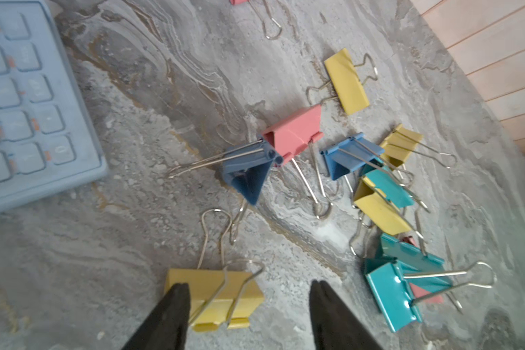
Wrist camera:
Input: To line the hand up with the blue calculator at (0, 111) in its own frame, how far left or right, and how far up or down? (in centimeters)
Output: 9.6 to the left and 6.4 up
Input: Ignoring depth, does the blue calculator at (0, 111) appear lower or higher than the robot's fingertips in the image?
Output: higher
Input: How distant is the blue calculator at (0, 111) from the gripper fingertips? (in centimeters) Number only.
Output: 11.8
